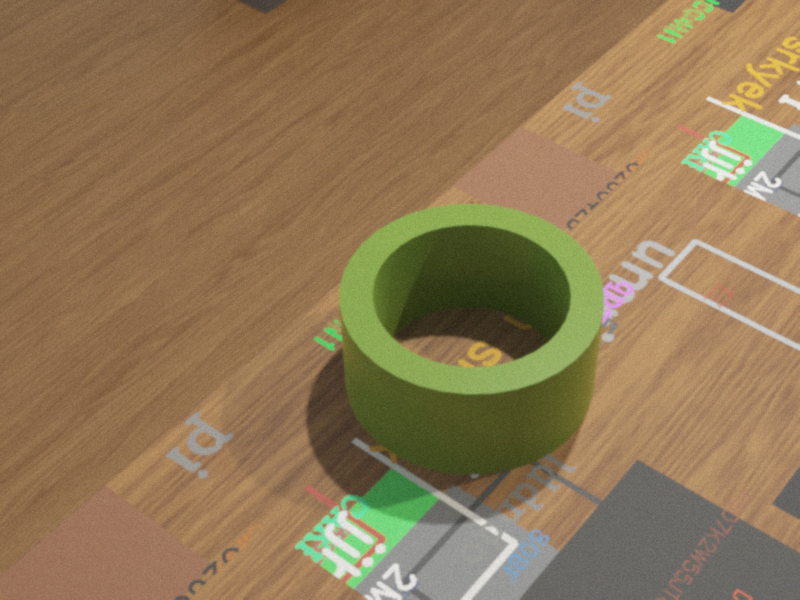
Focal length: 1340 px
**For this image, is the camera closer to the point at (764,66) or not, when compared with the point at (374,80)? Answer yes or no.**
Yes

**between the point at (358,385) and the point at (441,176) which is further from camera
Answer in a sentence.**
The point at (441,176) sits farther back.

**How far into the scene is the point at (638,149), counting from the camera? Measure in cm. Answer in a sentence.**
That's 64 cm.

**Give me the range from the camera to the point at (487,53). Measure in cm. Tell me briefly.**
Approximately 217 cm.

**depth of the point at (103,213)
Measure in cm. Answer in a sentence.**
It's 192 cm away.

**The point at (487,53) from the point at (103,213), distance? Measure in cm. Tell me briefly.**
Just about 68 cm.

